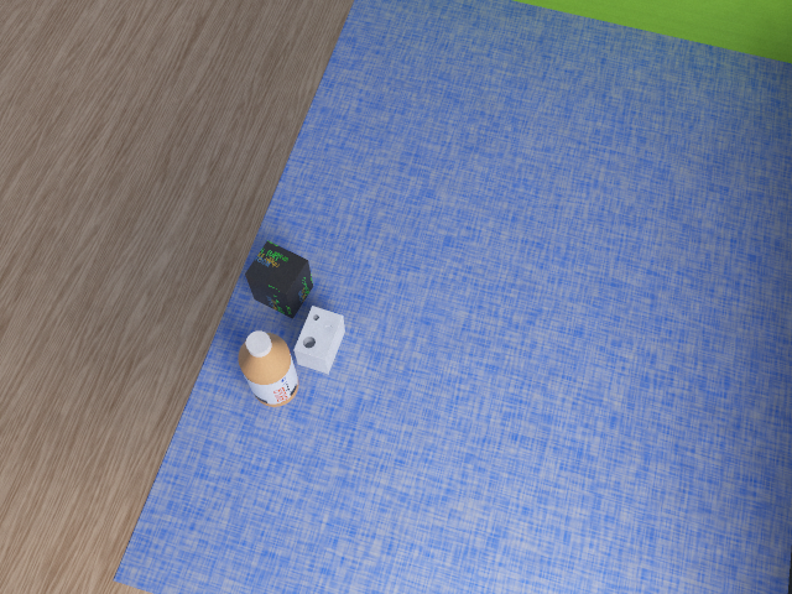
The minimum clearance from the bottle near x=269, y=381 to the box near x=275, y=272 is 0.070 m.
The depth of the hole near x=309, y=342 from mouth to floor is 0.021 m.
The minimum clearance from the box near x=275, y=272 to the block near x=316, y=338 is 0.032 m.
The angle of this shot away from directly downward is 24°.
